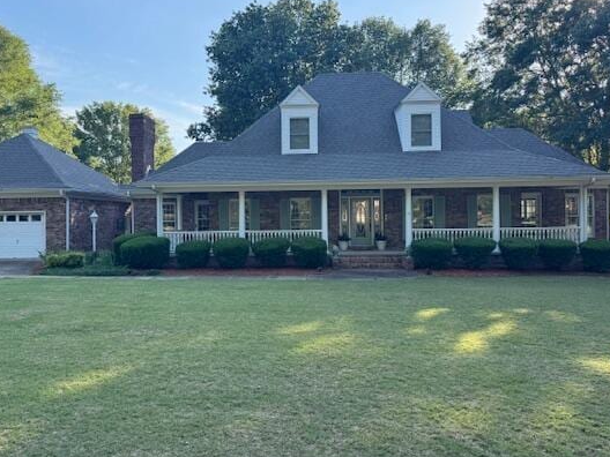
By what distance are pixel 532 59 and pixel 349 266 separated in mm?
16970

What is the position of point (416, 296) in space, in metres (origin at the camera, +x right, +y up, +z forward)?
(2.42, -1.46, 10.50)

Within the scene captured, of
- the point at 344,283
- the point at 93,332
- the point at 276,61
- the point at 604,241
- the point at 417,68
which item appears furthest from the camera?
the point at 417,68

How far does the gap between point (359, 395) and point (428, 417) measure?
703 millimetres

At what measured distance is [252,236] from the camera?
17199 millimetres

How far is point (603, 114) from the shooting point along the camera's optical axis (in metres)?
22.4

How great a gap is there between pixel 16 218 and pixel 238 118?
14.3 metres

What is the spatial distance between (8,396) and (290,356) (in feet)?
9.65

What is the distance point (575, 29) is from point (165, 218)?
19.3m

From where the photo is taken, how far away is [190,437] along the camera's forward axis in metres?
3.63

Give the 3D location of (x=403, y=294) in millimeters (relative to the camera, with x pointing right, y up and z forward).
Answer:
(2181, -1464, 10669)

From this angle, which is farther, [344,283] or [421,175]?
[421,175]

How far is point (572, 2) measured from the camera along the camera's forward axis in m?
24.1

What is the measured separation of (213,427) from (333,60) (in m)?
29.2

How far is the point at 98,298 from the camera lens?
33.4 ft

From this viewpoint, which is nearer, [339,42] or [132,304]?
[132,304]

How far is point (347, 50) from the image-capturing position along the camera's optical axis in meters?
30.5

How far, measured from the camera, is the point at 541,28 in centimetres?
2522

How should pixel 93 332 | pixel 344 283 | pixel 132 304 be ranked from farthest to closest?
pixel 344 283 → pixel 132 304 → pixel 93 332

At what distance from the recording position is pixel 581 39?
20052 millimetres

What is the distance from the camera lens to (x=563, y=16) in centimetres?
2411

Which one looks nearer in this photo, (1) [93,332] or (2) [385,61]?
(1) [93,332]

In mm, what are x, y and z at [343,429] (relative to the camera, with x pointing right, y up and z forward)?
(302, -1585, 3817)
